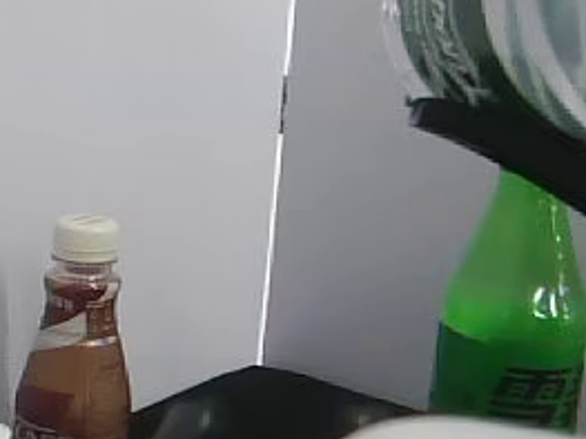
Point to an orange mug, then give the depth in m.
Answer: This photo doesn't show any orange mug.
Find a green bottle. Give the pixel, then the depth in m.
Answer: (509, 326), 0.450 meters
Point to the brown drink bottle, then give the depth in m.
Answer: (72, 382), 0.529 meters
